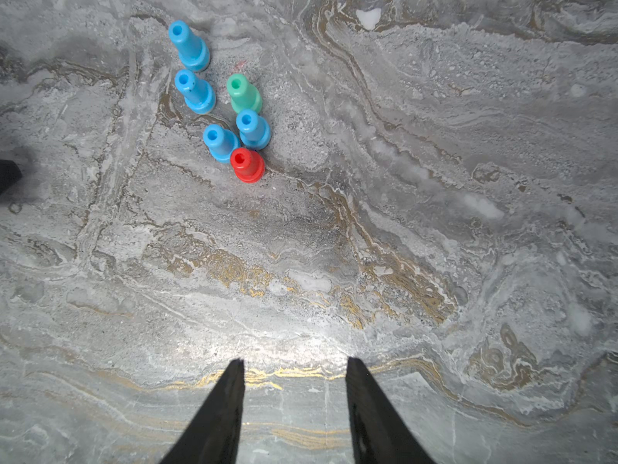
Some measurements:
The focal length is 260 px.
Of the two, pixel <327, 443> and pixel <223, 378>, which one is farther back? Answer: pixel <327, 443>
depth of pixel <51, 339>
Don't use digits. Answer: twenty-four centimetres
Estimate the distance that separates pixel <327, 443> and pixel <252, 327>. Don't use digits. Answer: eleven centimetres
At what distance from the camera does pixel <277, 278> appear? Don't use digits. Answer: twenty-three centimetres
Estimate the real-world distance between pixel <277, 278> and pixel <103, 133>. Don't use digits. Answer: twenty-one centimetres
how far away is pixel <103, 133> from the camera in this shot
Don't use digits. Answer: twenty-four centimetres
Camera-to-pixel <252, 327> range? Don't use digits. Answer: twenty-three centimetres
